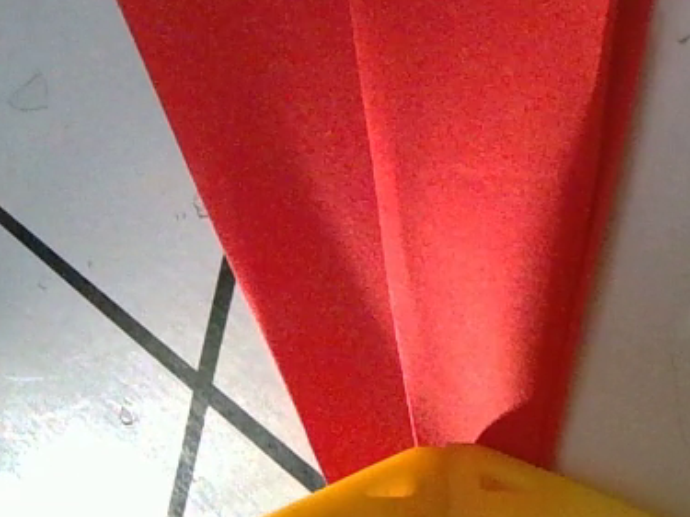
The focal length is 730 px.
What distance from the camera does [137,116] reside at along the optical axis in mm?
129

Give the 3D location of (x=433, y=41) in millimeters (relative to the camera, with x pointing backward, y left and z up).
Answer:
(-81, -10, 25)

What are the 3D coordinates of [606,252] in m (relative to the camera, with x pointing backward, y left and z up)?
(-0.077, -0.028, 0.001)

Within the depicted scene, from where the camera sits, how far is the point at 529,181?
77mm

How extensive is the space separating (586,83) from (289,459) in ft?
0.242

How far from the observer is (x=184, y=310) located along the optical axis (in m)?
0.128

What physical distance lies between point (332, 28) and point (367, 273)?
0.032 metres

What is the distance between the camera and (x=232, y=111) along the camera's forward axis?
10.8 cm

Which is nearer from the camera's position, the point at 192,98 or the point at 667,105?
the point at 667,105

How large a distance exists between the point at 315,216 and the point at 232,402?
1.56 inches

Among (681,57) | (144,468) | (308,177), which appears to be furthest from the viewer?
(144,468)

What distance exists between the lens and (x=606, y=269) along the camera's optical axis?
0.077 meters

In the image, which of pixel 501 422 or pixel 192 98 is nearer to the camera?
pixel 501 422

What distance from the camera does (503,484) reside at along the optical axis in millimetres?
79

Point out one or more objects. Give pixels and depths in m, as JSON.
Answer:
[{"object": "paper plane", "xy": [413, 83], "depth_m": 0.083}]

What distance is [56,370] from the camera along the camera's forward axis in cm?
16.0

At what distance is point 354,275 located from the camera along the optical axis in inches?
3.81

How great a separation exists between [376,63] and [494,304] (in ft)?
0.105
